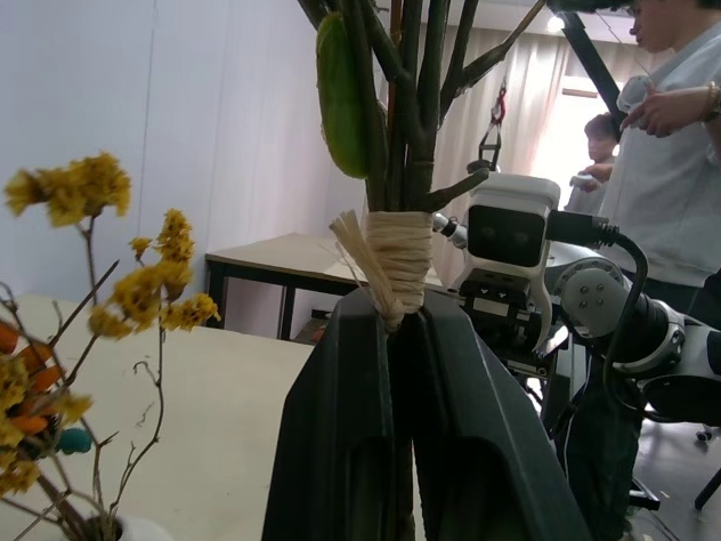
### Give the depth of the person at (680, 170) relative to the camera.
Approximately 96 centimeters

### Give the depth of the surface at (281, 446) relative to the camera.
Approximately 6 centimeters

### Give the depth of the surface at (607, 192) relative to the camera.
Approximately 105 centimeters

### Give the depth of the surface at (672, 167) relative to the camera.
Approximately 97 centimeters

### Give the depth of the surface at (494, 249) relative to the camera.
Approximately 26 centimeters

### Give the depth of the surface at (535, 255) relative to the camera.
Approximately 24 centimeters

